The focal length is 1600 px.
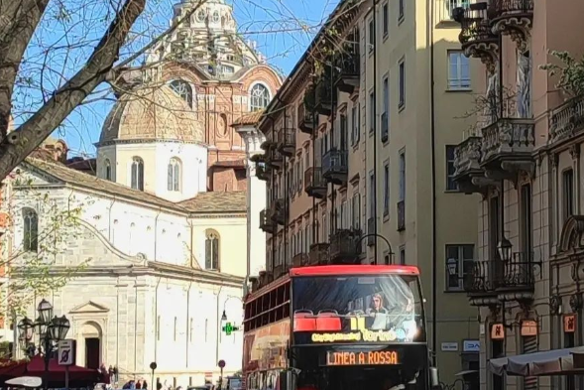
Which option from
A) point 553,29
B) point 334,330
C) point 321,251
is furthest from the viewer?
point 321,251

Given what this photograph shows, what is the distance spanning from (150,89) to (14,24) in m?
1.70

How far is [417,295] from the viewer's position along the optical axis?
2535 cm

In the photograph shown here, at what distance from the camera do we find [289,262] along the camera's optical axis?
79.1 metres

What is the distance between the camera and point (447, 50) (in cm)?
5066

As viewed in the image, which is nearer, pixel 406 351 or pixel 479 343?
pixel 406 351

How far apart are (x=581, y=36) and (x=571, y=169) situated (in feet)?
11.0

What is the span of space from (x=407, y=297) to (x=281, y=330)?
2.37 meters

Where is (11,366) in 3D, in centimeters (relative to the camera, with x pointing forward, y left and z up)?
(4146, 729, -445)

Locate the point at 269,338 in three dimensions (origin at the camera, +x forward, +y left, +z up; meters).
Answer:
(28.25, 0.40, -2.54)

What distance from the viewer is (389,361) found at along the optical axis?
2509 cm

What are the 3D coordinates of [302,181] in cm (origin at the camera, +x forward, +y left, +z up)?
(7453, -51, 65)

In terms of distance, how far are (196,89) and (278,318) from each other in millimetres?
13881

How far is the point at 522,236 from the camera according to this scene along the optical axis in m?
40.0

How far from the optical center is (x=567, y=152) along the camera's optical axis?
3655cm

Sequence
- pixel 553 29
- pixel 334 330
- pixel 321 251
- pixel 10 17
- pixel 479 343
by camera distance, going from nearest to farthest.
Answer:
pixel 10 17
pixel 334 330
pixel 553 29
pixel 479 343
pixel 321 251

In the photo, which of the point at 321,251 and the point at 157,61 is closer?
the point at 157,61

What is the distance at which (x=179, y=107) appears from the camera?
1564 cm

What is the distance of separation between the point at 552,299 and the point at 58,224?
11576 mm

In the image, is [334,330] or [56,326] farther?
[56,326]

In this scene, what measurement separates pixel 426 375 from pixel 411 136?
1043 inches

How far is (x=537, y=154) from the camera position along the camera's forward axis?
38.5m

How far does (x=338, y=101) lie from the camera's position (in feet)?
213
